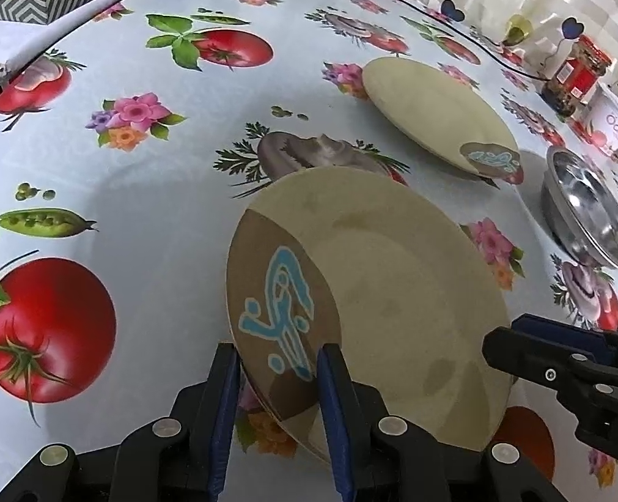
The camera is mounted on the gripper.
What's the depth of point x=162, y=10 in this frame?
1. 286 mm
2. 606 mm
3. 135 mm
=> 1.
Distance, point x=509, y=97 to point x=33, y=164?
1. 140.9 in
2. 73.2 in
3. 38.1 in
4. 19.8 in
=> 4.
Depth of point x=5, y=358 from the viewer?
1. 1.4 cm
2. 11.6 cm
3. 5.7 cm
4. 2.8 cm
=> 2.
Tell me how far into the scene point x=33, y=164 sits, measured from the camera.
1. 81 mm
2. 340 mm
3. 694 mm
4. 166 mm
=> 4.
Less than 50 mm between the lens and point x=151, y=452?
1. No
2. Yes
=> 1.
